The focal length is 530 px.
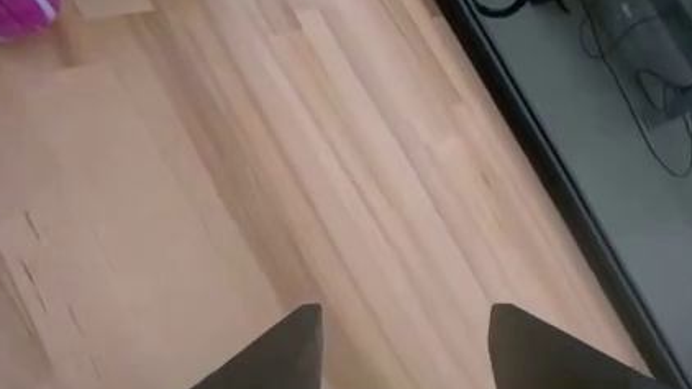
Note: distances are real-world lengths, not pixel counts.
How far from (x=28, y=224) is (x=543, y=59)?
2.293m

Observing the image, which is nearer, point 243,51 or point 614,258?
point 243,51

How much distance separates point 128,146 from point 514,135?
1.060 ft

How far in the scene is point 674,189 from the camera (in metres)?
2.456

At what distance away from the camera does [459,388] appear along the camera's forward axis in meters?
0.340

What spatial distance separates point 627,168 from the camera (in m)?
2.290

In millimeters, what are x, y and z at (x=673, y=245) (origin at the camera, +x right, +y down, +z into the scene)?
(1434, 222, 2264)

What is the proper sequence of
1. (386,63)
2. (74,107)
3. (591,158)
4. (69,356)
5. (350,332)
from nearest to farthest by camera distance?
(69,356)
(74,107)
(350,332)
(386,63)
(591,158)

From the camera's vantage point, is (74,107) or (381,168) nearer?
(74,107)

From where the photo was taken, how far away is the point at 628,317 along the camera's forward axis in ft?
1.496

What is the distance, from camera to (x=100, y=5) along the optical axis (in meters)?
0.310

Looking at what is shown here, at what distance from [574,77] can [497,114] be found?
2.100 m

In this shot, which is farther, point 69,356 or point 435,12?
point 435,12

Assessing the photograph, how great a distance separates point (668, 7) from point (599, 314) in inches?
103.74

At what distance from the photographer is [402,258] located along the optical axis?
355 millimetres

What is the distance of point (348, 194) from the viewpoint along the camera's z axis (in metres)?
0.352

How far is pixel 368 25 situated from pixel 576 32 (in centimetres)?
239.2

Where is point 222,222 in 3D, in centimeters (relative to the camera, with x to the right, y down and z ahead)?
(-6.8, 1.6, 29.9)

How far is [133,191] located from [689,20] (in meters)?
2.975

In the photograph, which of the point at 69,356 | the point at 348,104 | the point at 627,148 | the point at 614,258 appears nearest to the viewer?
the point at 69,356

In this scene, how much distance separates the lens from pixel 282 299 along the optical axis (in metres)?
0.300

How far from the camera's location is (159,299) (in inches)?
10.46

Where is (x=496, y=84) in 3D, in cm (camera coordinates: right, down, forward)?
(13.2, -9.6, 47.0)
